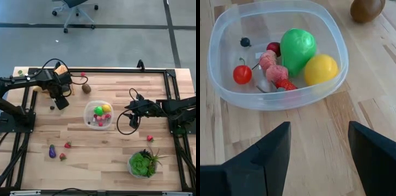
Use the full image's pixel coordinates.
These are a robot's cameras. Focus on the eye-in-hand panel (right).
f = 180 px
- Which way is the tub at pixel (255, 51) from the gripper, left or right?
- Left.
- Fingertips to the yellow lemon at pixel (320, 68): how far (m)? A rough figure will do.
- 0.12 metres.
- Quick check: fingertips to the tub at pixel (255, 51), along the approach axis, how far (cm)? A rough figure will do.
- 19 centimetres.
